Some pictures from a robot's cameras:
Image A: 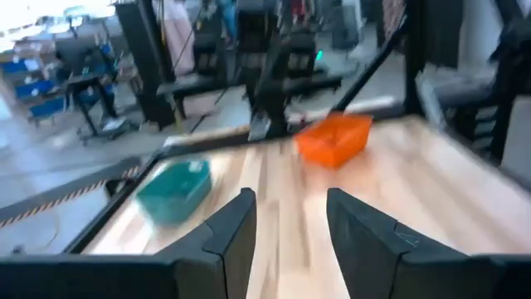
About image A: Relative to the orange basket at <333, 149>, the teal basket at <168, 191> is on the left in the image.
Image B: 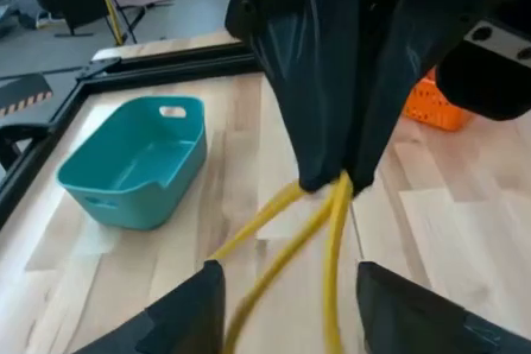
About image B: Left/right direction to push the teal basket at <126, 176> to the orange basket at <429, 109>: right.
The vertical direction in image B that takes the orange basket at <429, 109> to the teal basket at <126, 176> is down.
